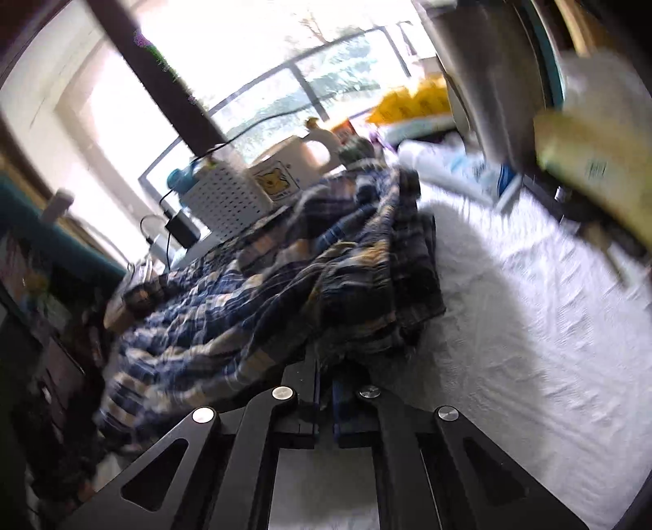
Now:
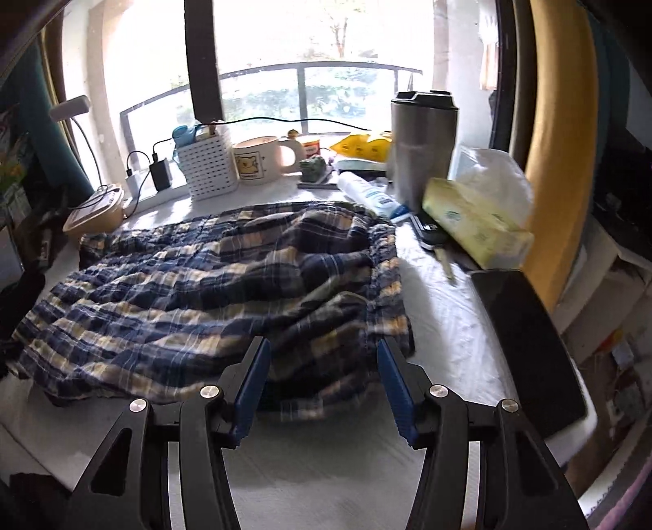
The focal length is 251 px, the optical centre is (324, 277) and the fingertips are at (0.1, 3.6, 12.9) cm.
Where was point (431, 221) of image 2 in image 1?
[558, 184]
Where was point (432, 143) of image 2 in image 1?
[504, 60]
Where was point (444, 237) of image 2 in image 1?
[588, 205]
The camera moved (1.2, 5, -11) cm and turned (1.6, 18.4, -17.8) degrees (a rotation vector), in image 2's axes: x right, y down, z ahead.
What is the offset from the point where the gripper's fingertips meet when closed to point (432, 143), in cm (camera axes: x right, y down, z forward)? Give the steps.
In image 1: (504, 60)
Lens distortion: too large to triangulate
Depth by eye ≈ 24.0 cm
Right of the camera ≈ 12.5 cm
Down from the camera ≈ -15.5 cm
From the fingertips = (right, down, depth) − fingertips = (12.5, -15.5, 24.0) − (0.1, 3.6, 12.9) = (12.4, -19.1, 11.1) cm
Is that point where the fingertips would close? no
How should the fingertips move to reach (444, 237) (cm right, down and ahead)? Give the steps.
In image 1: (588, 205)
Lens distortion: too large to triangulate
Depth by eye ≈ 25.0 cm
Right of the camera ≈ 13.1 cm
Down from the camera ≈ -4.4 cm
From the fingertips = (right, down, depth) − fingertips = (13.1, -4.4, 25.0) − (0.1, 3.6, 12.9) = (13.0, -8.0, 12.1) cm
Is that point where the fingertips would close? no
